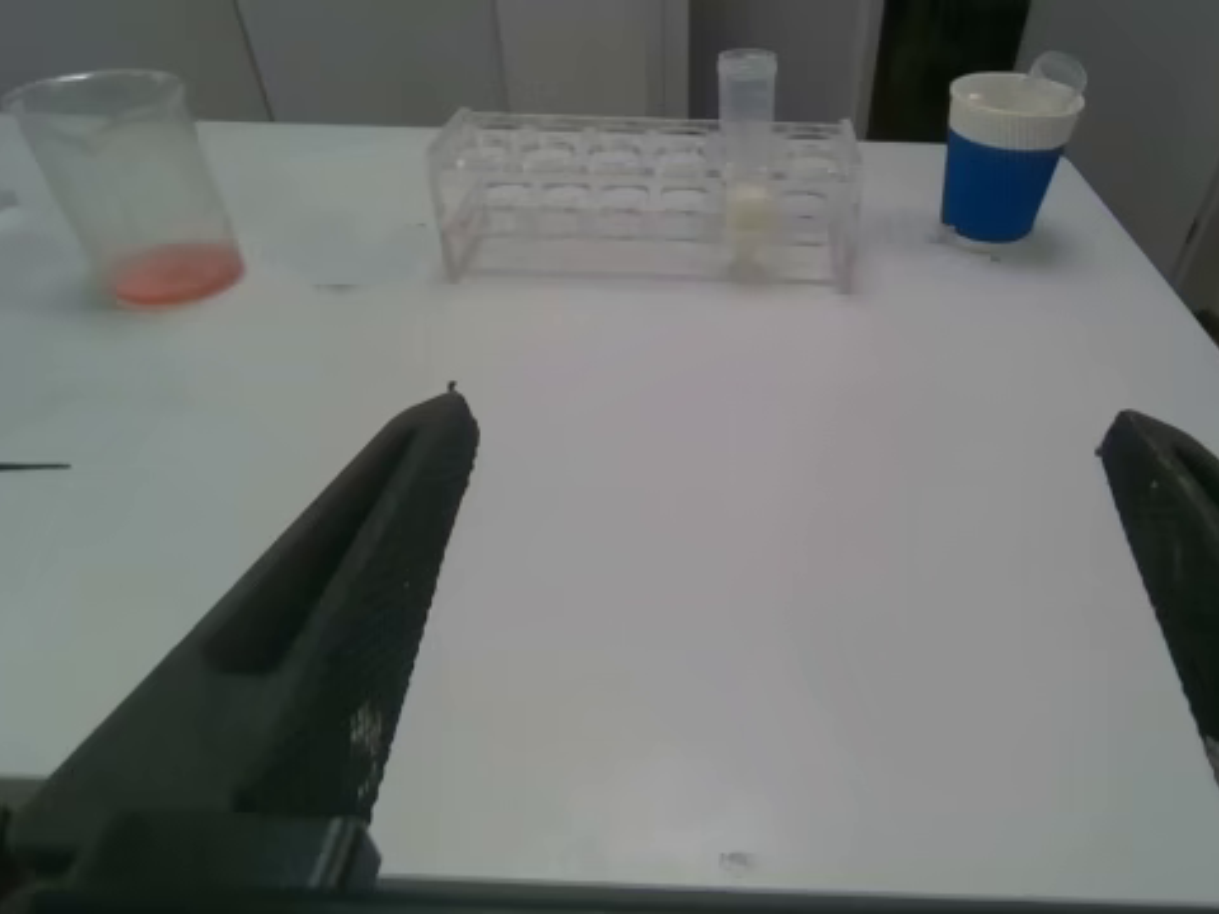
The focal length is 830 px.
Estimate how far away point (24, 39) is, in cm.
121.0
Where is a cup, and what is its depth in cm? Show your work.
Location: (107, 125)
Opposite edges: (87, 75), (165, 305)
Apparent span = √((165 − 87)² + (305 − 75)²) = 243 px
Real span ≈ 12.2 cm
Depth = focal length × real span / apparent span = 830 × 12.2 / 243 = 41.7 cm
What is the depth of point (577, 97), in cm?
121.5
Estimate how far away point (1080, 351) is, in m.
0.44
